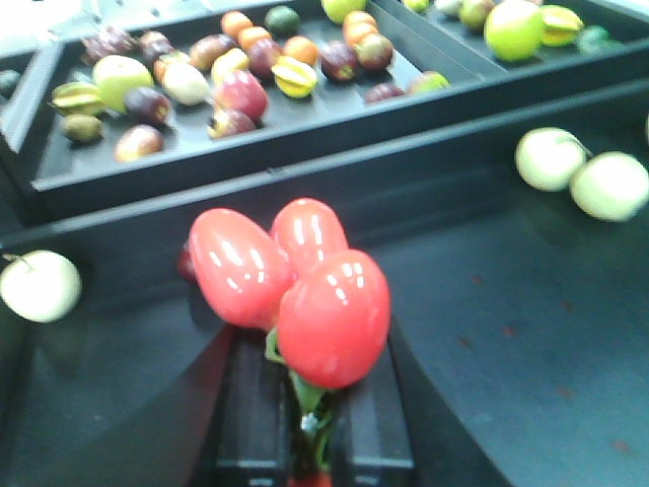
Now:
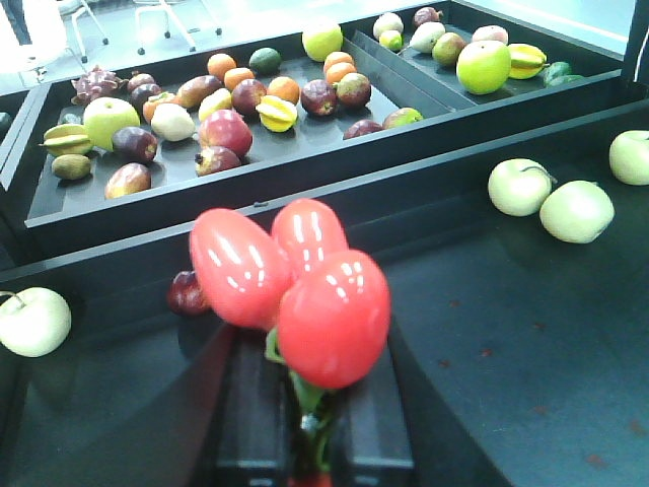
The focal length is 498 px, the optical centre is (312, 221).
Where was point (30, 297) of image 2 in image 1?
[38, 262]
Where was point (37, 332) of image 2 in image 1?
[45, 298]
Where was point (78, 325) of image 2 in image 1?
[87, 290]
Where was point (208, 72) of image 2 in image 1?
[222, 30]
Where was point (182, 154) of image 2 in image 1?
[194, 118]
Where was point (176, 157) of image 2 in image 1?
[189, 121]
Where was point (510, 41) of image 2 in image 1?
[544, 3]
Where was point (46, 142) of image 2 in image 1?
[55, 102]
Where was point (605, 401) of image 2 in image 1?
[636, 387]
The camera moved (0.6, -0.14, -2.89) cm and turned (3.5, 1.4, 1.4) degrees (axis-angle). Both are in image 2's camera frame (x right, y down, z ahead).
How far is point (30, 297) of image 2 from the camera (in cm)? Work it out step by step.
In image 1: (38, 262)
Lens distortion: small
Without the rotation = (38, 262) rotated by (-3.5, -1.4, -1.4) degrees = (21, 301)
Parallax in x = 21 - 30 = -9 px, too small to triangulate
Depth by eye ≈ 62.2 cm
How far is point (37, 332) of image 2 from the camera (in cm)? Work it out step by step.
In image 1: (45, 298)
Lens distortion: small
Without the rotation = (45, 298) rotated by (-3.5, -1.4, -1.4) degrees = (28, 338)
Parallax in x = 28 - 37 = -9 px, too small to triangulate
Depth by eye ≈ 60.3 cm
